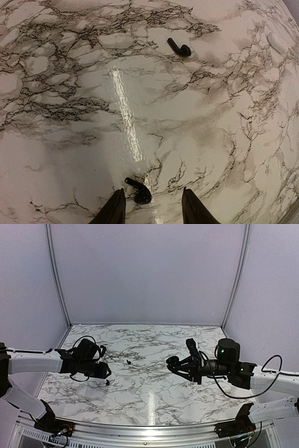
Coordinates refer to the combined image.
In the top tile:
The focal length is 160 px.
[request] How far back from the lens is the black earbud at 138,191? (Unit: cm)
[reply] 14.4 centimeters
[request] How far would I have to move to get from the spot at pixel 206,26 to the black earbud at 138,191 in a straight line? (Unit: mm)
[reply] 237 millimeters
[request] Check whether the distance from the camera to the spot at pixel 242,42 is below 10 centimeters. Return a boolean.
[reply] false
